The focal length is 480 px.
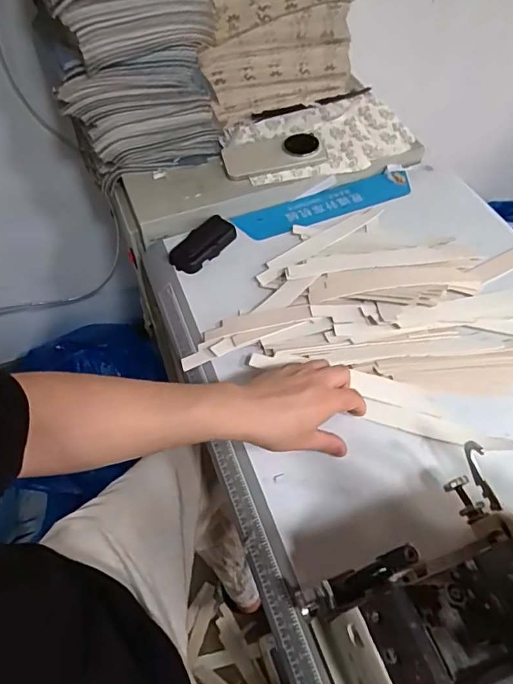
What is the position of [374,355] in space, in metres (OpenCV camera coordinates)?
(0.142, 0.016, 0.596)

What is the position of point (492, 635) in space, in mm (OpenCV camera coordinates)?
(154, 192, 324)

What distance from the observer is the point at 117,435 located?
1.351ft

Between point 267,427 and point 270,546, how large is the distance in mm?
129

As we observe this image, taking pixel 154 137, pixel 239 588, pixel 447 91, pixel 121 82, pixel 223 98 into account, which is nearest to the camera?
pixel 121 82

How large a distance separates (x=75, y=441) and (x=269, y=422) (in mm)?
177

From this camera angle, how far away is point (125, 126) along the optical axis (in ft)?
2.27

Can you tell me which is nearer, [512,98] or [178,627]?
[178,627]

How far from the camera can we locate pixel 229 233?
0.72 m

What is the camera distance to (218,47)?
724 mm

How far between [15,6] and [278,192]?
1.523 ft

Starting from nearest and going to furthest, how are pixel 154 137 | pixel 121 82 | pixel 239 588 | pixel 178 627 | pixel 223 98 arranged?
pixel 178 627 → pixel 121 82 → pixel 154 137 → pixel 223 98 → pixel 239 588

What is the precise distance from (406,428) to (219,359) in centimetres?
23.5

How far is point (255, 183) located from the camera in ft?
2.46

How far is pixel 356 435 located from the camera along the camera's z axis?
55.0 centimetres

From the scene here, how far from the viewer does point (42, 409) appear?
1.271ft

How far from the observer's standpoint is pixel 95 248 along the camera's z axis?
1.07 m

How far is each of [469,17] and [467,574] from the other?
3.882ft

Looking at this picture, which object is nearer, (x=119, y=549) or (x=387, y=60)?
(x=119, y=549)

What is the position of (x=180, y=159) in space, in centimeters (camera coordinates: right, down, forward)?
(-12.2, -29.0, 76.6)

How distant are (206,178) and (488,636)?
0.66 meters

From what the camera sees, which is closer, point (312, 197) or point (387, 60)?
point (312, 197)

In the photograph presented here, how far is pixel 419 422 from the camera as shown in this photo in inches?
21.99
